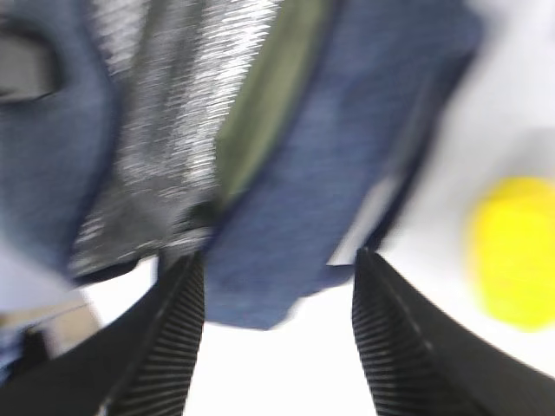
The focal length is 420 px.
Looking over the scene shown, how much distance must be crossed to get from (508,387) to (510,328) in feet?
0.61

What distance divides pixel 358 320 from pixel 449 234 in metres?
0.17

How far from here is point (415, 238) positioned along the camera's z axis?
289 millimetres

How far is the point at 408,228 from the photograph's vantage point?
29.6 cm

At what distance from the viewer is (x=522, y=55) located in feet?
0.75

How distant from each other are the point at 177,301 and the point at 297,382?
14.21 inches

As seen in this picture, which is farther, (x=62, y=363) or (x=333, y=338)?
(x=333, y=338)

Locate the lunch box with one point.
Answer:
(270,105)

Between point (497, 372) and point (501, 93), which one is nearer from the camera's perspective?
point (497, 372)

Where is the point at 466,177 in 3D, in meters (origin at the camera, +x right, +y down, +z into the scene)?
(0.112, -0.009, 0.255)

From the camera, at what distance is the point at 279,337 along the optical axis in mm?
457

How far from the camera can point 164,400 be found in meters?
0.09

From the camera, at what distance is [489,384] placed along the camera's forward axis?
0.203ft

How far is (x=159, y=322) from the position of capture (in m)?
0.08

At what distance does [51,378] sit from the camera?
0.07 meters

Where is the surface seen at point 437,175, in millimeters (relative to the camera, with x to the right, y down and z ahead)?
(102, -11, 276)

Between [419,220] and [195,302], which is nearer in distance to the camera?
[195,302]

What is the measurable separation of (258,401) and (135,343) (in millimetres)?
457
